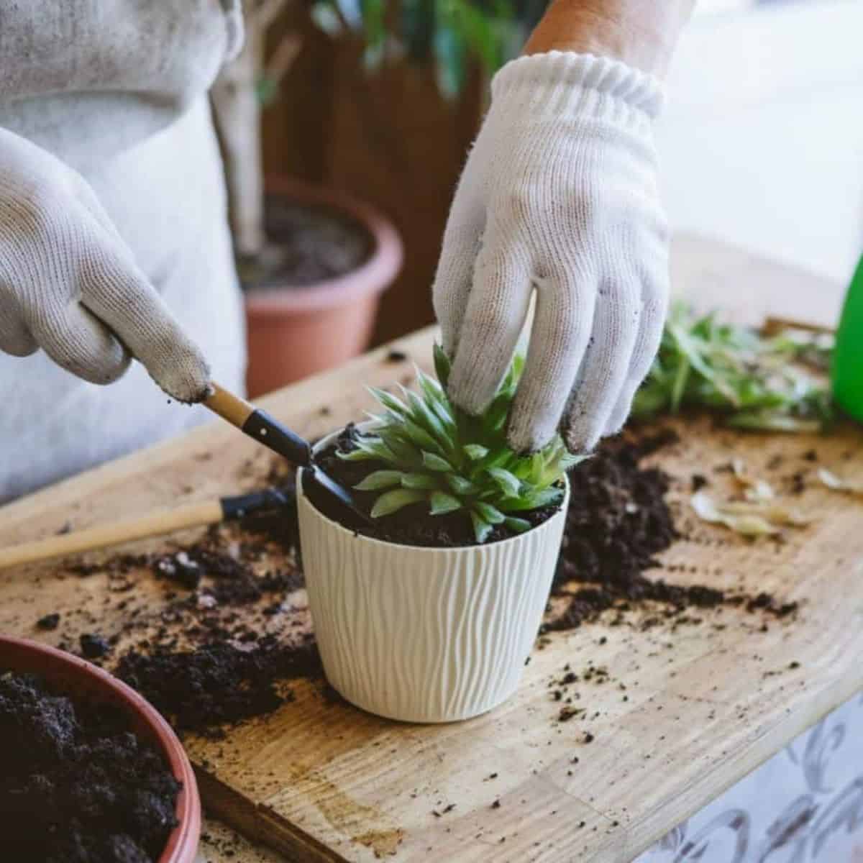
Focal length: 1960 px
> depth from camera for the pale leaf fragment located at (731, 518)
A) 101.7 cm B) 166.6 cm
A) 101.7 cm
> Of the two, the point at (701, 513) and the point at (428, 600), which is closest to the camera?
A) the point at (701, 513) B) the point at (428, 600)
B) the point at (428, 600)
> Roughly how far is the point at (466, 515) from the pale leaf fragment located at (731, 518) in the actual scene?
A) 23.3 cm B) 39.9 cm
A) 23.3 cm
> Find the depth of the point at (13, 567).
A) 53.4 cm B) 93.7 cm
B) 93.7 cm
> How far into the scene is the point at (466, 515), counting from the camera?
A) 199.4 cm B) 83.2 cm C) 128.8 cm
B) 83.2 cm
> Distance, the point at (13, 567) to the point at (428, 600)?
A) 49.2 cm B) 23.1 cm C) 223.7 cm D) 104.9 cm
B) 23.1 cm
